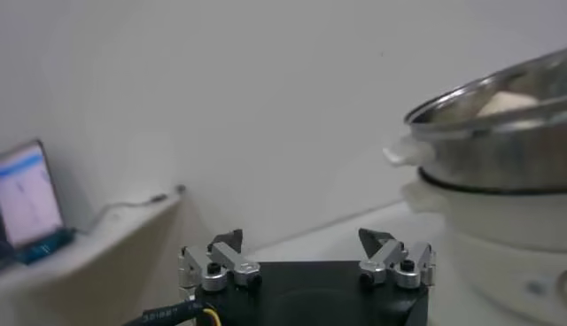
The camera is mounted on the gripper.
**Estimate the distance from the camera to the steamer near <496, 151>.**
23.6 centimeters

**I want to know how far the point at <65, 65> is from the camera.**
71.7 centimeters

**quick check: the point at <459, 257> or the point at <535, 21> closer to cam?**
The point at <459, 257>

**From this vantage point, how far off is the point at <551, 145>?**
20.9 centimeters

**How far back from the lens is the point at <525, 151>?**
22.1 centimeters

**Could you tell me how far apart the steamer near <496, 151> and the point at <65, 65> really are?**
90.0 centimeters

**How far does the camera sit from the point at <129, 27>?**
67.2 centimeters

